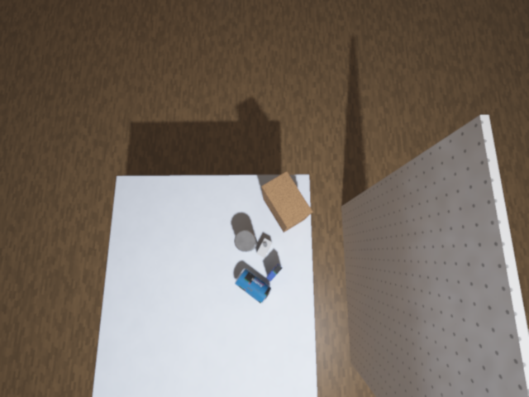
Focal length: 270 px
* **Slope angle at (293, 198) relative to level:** 0 degrees
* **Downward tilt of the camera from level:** 78 degrees
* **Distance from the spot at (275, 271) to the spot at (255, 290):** 0.095 metres
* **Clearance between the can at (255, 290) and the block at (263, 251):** 0.063 metres
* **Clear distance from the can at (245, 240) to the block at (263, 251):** 0.015 metres
